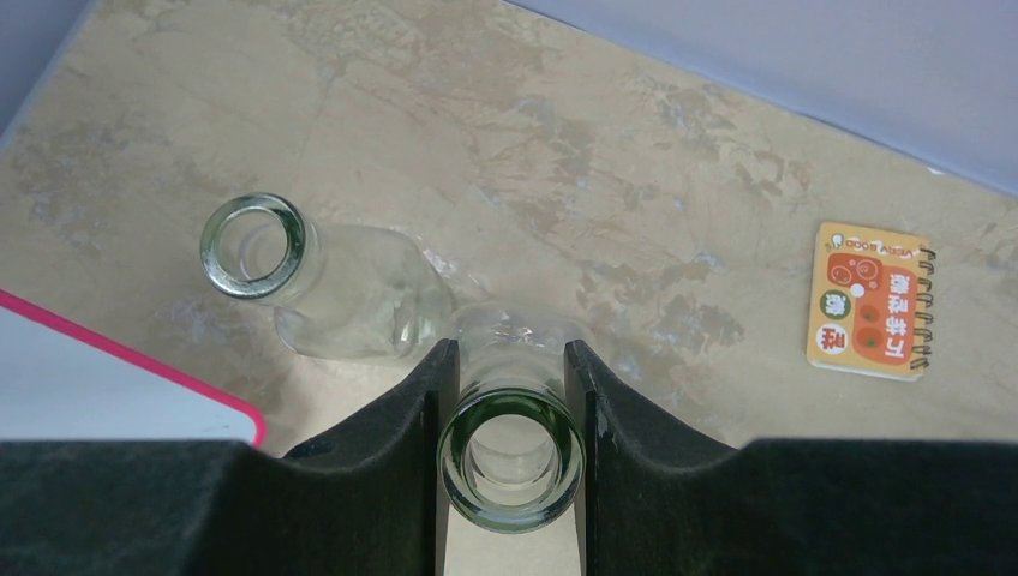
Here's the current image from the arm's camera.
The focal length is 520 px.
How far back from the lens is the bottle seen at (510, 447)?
~11.7 cm

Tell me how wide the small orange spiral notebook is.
~8.4 cm

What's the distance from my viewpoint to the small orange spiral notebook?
~37.8 cm

